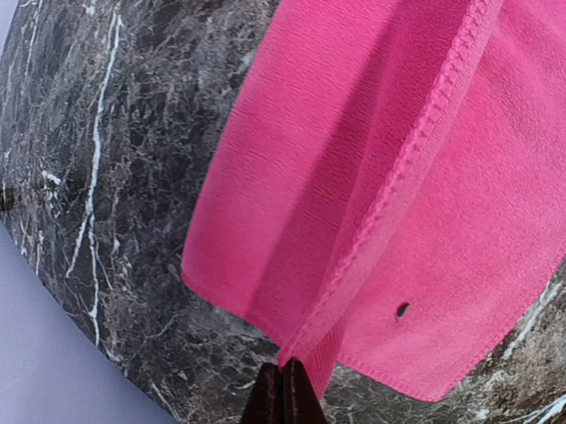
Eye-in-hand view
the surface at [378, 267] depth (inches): 5
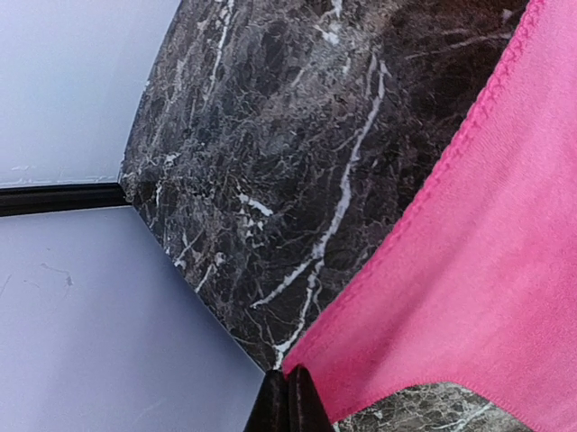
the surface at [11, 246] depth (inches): 11
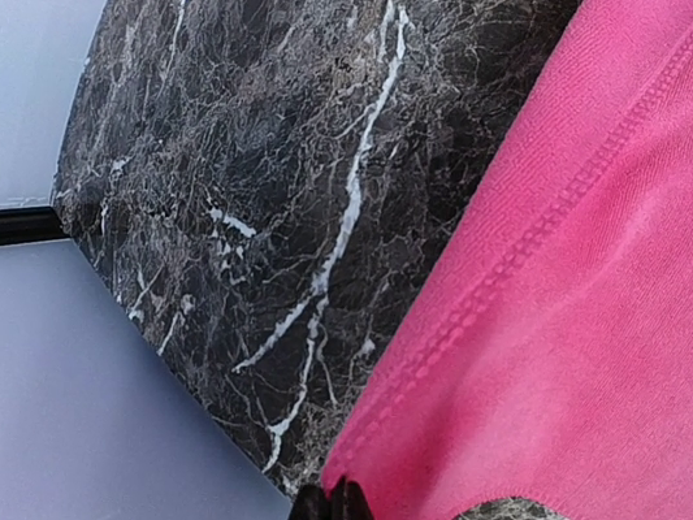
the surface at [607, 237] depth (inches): 6
